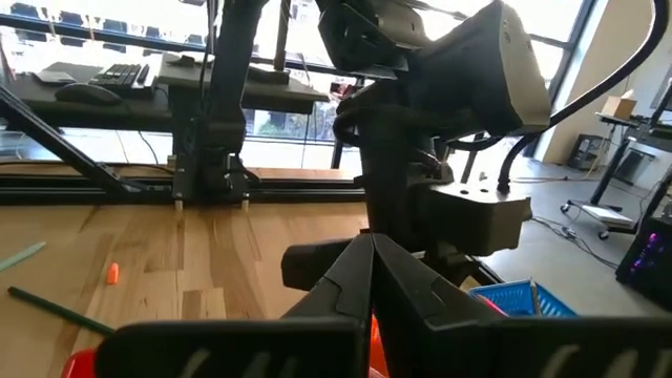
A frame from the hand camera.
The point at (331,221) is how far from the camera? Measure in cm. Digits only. 61.5
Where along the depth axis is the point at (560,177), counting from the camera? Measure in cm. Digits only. 450.6
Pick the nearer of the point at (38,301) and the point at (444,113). point at (444,113)
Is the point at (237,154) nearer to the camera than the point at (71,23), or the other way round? point at (237,154)
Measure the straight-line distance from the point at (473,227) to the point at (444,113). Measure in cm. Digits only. 8.3
